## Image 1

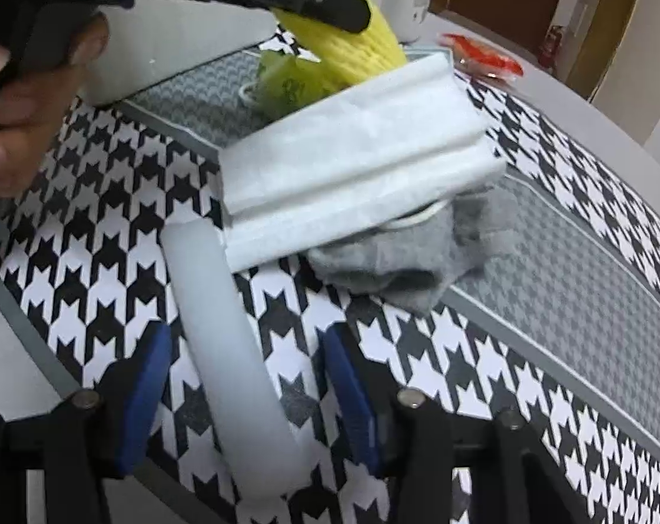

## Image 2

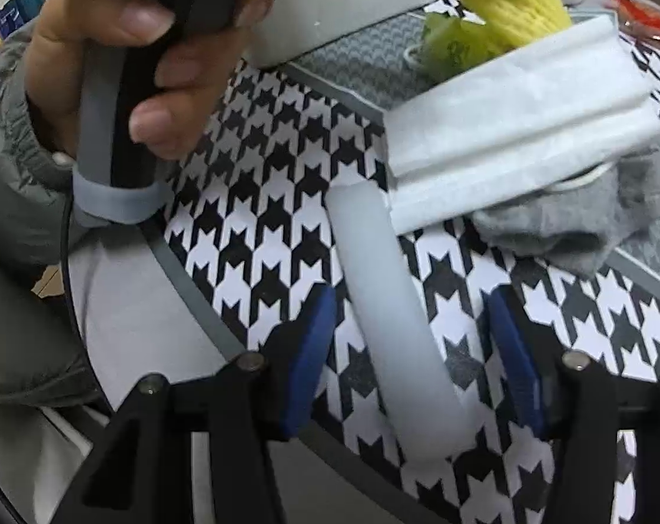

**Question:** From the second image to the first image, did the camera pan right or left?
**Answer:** right

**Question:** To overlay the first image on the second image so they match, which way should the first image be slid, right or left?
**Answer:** right

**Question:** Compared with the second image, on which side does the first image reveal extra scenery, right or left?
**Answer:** right

